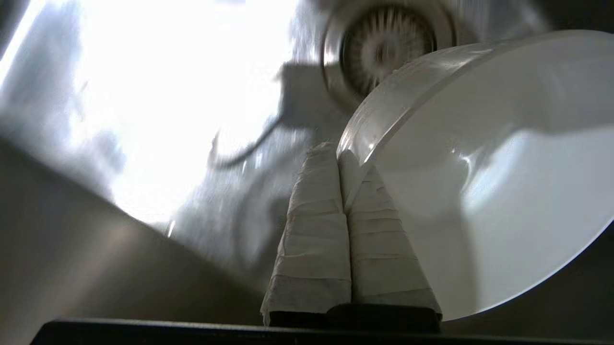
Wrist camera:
Input: Where along the depth axis is the surface at 142,114, counting from the camera? In cm, please. Tell me briefly.
Output: I'd say 29.5 centimetres.
Input: What's the camera's distance to the surface at 144,111? In cm, please. Tell me briefly.
Output: Depth: 29.4 centimetres.
Input: what is distance of the surface at 166,125 to the camera
In cm, please. Tell me briefly.
Output: That's 30.0 centimetres.
Input: The surface at 74,116 is how far from the camera? In cm, please. Tell me briefly.
Output: It's 29.1 centimetres away.
